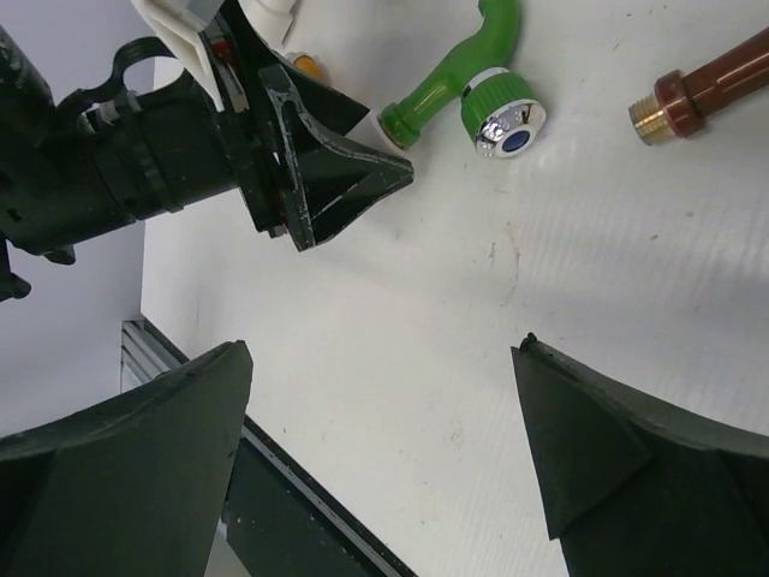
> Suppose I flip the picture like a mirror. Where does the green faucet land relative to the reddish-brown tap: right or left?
Right.
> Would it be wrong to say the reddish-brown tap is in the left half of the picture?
Yes.
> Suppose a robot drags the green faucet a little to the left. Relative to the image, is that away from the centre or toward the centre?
Toward the centre.
